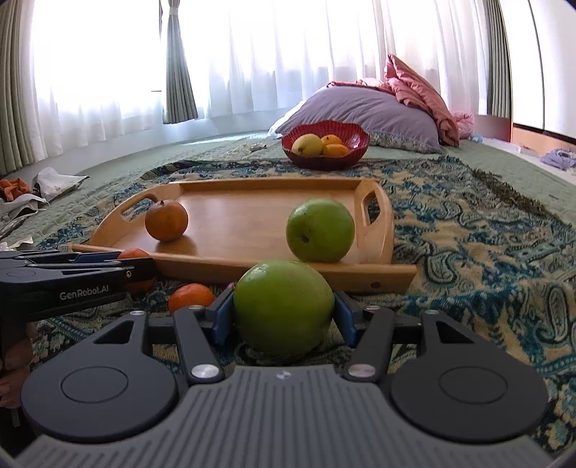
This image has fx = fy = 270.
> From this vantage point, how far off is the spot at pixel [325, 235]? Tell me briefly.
Approximately 20.4 centimetres.
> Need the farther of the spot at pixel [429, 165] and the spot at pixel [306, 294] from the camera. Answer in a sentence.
It's the spot at pixel [429, 165].
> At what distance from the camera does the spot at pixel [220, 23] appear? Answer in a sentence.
The depth is 141.8 centimetres.
